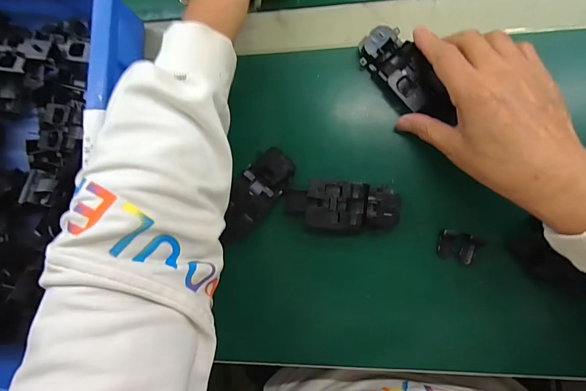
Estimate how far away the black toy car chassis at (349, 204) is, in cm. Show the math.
Opposite edges: (284, 207), (401, 207)
Actual size: about 10.7 cm
Size in pixels = 401 - 284 = 117 px
Focal length: about 340 px
Depth = focal length * actual size / size in pixels = 340 * 10.7 / 117 = 31.1 cm
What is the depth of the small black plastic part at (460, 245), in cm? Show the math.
Opposite edges: (439, 232), (483, 246)
Actual size: about 4.1 cm
Size in pixels = sqrt((483 - 439)^2 + (246 - 232)^2) = 46 px
Depth = focal length * actual size / size in pixels = 340 * 4.1 / 46 = 30.3 cm
